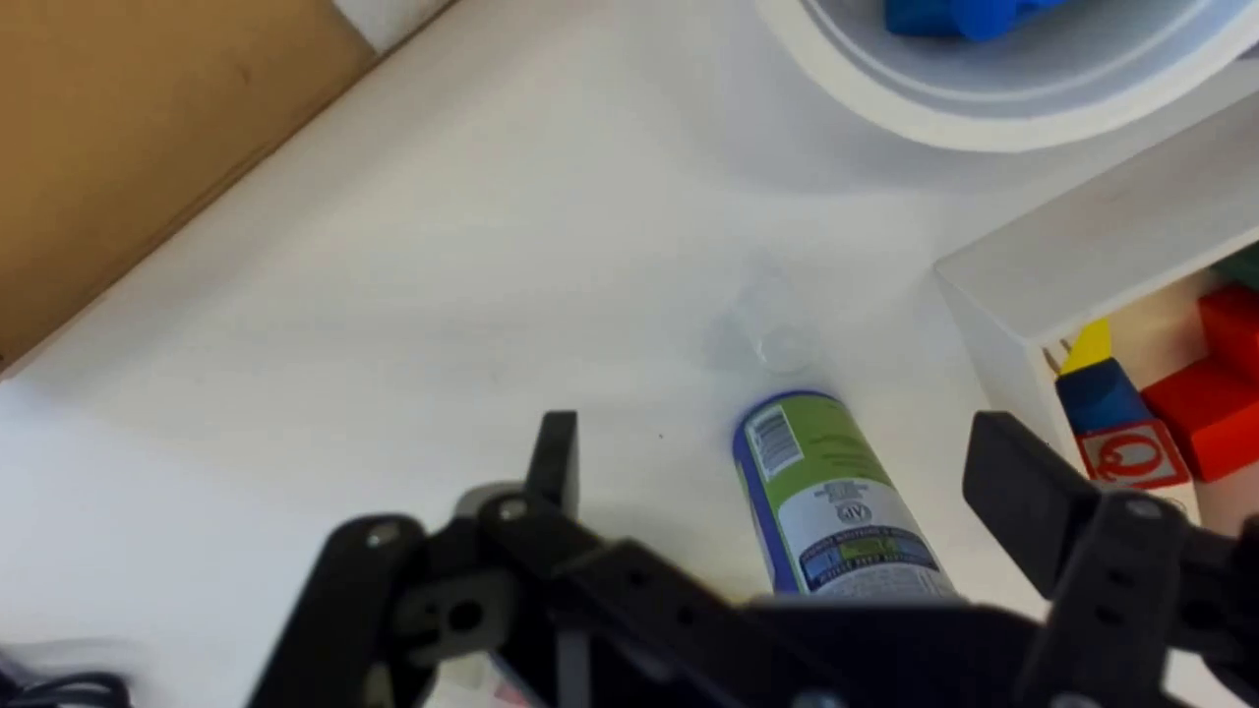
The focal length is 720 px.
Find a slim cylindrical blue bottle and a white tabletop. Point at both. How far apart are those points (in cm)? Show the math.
Slim cylindrical blue bottle: pixel (847, 493), depth ≈ 23.1 cm
White tabletop: pixel (443, 296), depth ≈ 25.7 cm
Offset in the image plane ≈ 15.1 cm
Depth offset = 25.7 − 23.1 = 2.6 cm
Total distance = √(offset in the image plane² + depth offset²) = √(15.1² + 2.6²) = 15.3 cm
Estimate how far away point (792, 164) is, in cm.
24.3
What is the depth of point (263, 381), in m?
0.269
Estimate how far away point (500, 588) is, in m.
0.111
